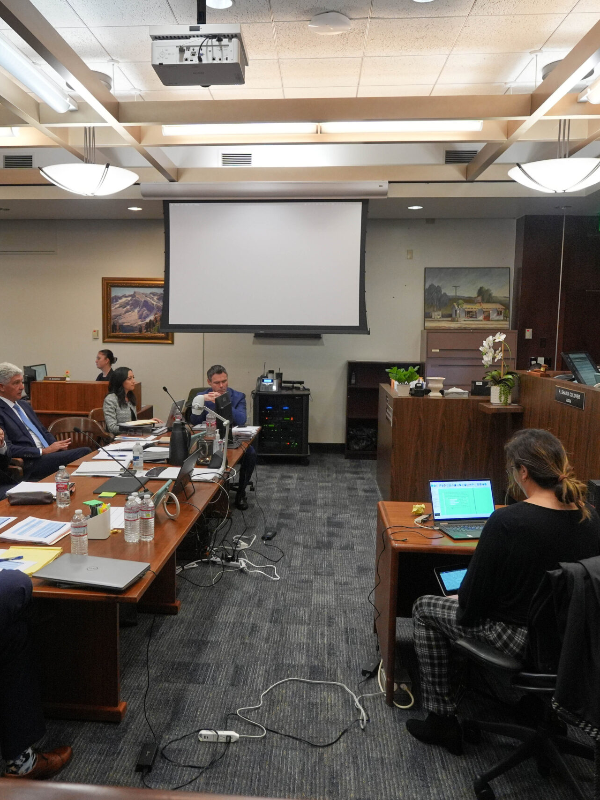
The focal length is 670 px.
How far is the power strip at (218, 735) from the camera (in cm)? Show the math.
Endpoints: (197, 735), (239, 737)
Actual span ≈ 17.6 cm
Span in pixels = √((239 - 197)² + (737 - 735)²) = 42 px
Distance = focal length × actual span / span in pixels = 670 × 17.6 / 42 = 280.8 cm
